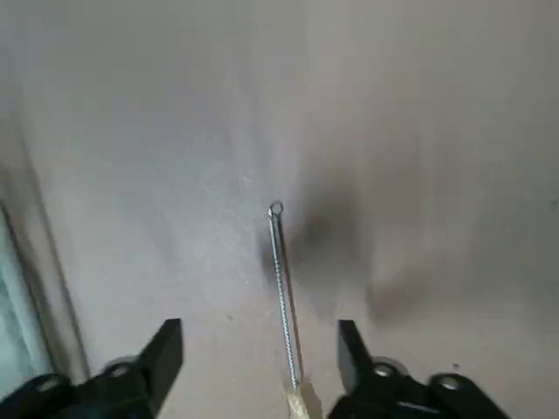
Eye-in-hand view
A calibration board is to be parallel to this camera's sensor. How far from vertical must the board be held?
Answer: approximately 62°
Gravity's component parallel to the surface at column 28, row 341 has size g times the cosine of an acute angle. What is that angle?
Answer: approximately 5°
